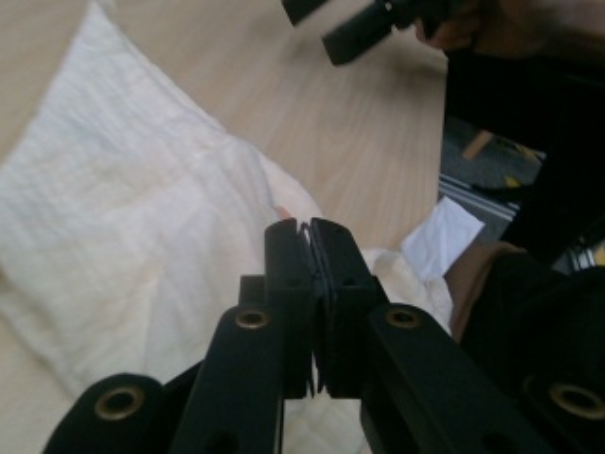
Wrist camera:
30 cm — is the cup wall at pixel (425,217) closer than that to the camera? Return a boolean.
I can't spot any cup wall.
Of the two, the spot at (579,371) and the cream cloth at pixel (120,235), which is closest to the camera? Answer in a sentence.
That's the cream cloth at pixel (120,235).
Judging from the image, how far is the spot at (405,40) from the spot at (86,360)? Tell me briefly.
Somewhere around 37.5 cm.
